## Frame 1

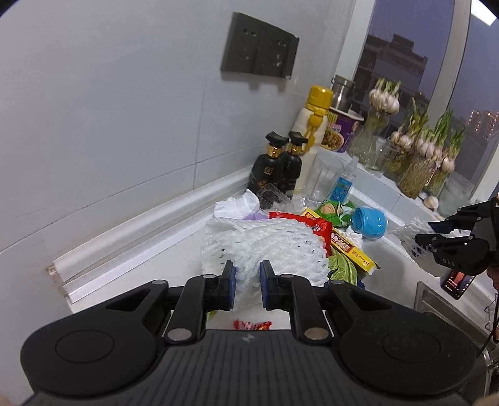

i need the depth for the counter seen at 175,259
317 mm
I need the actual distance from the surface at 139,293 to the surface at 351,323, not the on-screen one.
80 mm
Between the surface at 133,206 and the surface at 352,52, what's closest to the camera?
The surface at 133,206
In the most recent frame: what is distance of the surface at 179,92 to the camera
237 mm
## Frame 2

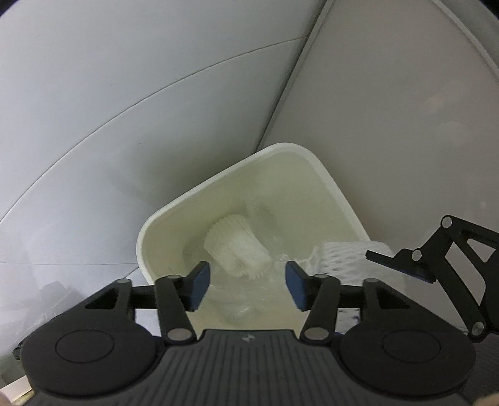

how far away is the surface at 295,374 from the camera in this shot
47 mm
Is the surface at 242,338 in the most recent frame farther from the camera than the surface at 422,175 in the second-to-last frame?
No
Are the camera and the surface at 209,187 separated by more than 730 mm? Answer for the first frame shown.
No
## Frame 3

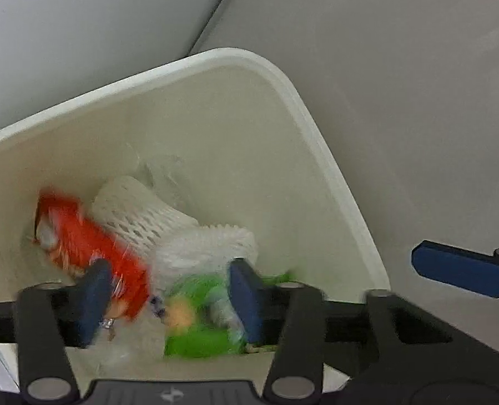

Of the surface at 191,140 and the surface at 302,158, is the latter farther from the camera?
No
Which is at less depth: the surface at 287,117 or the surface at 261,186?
The surface at 287,117
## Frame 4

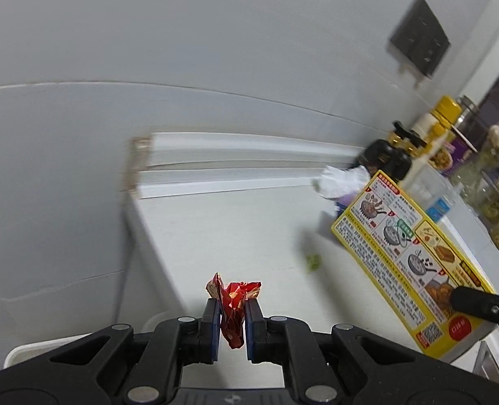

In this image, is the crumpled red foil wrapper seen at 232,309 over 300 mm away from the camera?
No
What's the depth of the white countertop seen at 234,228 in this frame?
298 mm
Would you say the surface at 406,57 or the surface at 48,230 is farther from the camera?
The surface at 406,57
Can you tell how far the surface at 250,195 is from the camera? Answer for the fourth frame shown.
348 mm
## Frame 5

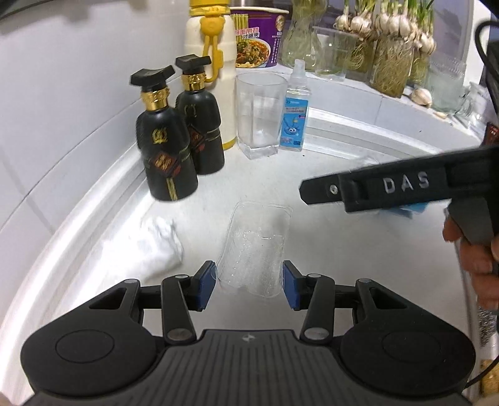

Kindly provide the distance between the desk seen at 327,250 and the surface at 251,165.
149 mm
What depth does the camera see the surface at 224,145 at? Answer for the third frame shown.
283 mm
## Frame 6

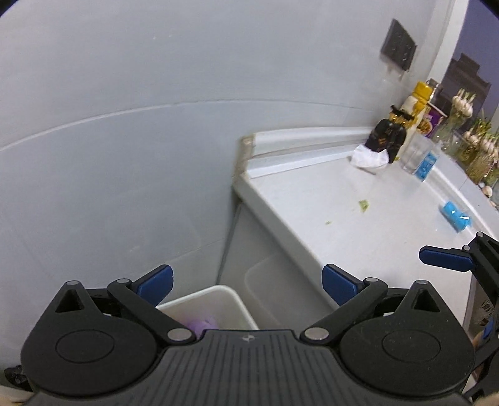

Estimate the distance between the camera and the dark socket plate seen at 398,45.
291 mm
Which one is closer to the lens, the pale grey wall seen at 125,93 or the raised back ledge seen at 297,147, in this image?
The pale grey wall
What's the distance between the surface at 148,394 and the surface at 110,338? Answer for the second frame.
24 mm
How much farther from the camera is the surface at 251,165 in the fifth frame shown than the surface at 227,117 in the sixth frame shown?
53 mm
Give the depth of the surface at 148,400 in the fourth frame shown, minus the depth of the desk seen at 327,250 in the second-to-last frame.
-163 mm
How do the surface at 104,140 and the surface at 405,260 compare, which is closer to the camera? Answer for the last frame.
The surface at 104,140
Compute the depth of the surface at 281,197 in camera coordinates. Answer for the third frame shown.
273 mm
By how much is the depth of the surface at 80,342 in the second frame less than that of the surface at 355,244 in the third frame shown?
195 mm
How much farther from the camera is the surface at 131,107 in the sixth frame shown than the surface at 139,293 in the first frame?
94 mm
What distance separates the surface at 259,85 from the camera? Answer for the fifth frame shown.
239 mm
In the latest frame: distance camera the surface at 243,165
306 mm
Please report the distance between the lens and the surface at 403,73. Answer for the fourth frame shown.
390 mm
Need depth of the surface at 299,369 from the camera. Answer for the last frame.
46 mm
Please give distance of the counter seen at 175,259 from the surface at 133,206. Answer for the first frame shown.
97 mm
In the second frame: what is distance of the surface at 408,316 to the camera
61 mm
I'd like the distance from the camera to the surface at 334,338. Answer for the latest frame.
56 mm
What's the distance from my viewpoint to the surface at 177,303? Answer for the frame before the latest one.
74 mm
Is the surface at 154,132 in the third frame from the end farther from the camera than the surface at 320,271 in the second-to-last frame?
Yes
